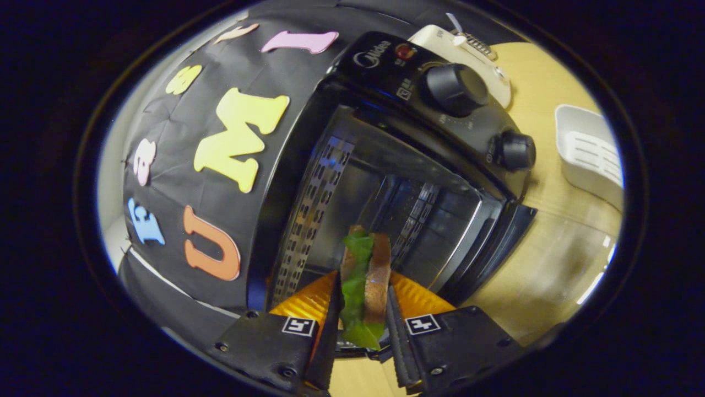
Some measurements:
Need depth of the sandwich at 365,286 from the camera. 10.4 cm
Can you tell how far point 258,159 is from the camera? 46.5 cm
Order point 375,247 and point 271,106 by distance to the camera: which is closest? Point 375,247
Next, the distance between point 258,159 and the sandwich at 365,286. 51.3 cm
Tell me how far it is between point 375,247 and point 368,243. 0.6 cm
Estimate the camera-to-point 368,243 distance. 12.4 cm
